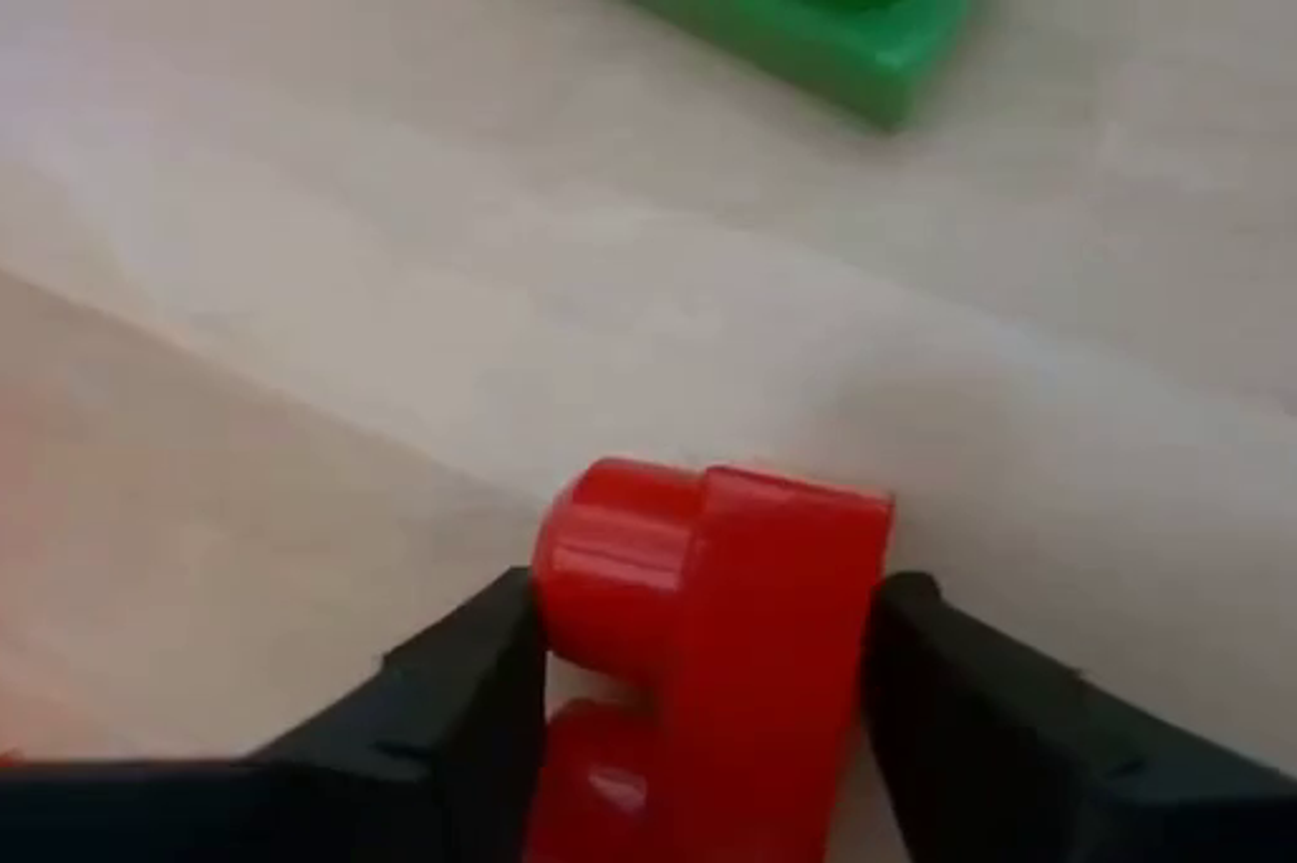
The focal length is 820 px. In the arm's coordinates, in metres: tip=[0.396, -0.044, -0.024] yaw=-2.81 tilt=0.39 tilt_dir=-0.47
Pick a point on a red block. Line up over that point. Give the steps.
Red block: at (695, 662)
Going straight down, the gripper lands at: (714, 596)
Error right in the picture ~ 0.003 m
Error up in the picture ~ 0.000 m
Picture right, in the arm's axes = (cos(yaw), sin(yaw)) = (cos(-2.81), sin(-2.81)) = (-0.946, -0.326)
Picture up, in the arm's axes = (-sin(yaw), cos(yaw)) = (0.326, -0.946)
Move = error right * picture right + error up * picture up = 0.003 * (-0.946, -0.326) + 0.000 * (0.326, -0.946) = (-0.003, -0.001) m
Goal = tip + move = (0.396, -0.044) + (-0.003, -0.001) = (0.393, -0.045) m
Length of the move = sqrt((-0.003)**2 + (-0.001)**2) = 0.003 m
Lined up to begin with (within 0.02 m)? 0.003 < 0.02, so yes
